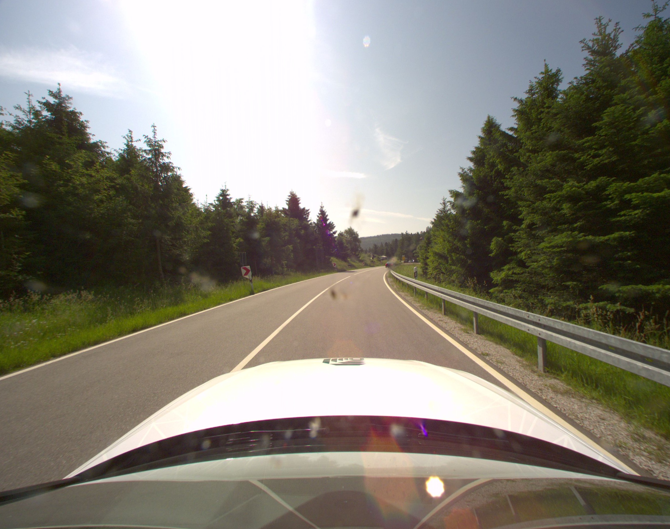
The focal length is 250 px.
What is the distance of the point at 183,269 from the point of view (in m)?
18.1

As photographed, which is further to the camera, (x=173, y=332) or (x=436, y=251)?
(x=436, y=251)

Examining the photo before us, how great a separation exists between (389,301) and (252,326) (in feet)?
17.6

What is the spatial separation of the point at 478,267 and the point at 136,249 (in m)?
21.6

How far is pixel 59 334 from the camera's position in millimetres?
5780

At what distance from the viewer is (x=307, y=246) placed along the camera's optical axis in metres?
43.4

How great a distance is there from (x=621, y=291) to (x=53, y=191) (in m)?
23.0

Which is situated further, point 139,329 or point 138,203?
point 138,203

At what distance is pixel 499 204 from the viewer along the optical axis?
17051 mm

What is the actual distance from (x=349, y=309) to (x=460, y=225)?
14.6 m

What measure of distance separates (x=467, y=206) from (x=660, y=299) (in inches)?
494

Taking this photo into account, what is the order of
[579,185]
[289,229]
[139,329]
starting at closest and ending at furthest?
[139,329] → [579,185] → [289,229]

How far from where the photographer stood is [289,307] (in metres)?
8.80

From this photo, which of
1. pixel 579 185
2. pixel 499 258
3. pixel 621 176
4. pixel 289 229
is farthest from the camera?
pixel 289 229

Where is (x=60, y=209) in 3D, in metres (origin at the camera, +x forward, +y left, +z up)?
(12.19, 12.92, 2.59)

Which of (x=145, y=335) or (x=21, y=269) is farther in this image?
(x=21, y=269)

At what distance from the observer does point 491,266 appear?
57.0ft

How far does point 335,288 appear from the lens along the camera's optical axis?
1485cm

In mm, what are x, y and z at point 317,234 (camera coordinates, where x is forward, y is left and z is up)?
(46992, 3198, 5513)

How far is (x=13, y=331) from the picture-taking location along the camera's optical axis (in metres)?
6.07

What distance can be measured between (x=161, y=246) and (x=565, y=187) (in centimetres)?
1933

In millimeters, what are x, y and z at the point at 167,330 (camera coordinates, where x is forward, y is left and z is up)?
(6362, 4140, -1619)

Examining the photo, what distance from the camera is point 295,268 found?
1429 inches
